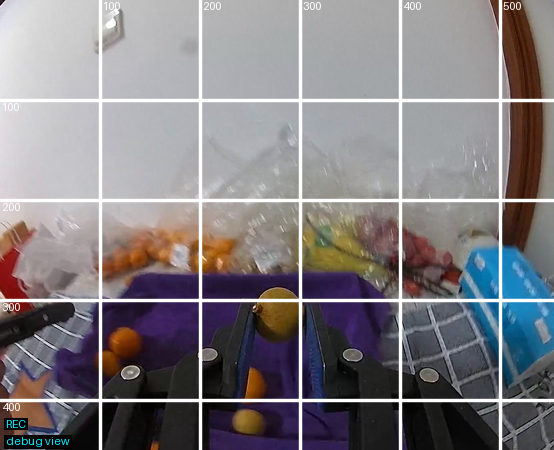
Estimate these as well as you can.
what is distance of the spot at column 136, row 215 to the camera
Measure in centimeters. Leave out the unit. 50.1
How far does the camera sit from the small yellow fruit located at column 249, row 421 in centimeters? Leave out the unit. 15.6
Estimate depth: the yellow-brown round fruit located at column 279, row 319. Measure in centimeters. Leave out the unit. 10.8
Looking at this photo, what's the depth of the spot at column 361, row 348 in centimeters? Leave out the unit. 19.8
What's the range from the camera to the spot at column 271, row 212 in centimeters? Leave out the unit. 37.7
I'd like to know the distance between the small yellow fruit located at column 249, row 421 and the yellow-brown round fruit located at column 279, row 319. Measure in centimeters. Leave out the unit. 12.5
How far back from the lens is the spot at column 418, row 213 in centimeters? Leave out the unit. 34.5
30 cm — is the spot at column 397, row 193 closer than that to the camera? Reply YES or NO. NO
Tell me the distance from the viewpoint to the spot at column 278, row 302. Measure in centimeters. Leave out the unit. 11.1
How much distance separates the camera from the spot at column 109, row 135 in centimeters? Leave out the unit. 43.1
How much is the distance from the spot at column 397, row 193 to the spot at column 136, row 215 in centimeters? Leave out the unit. 51.7
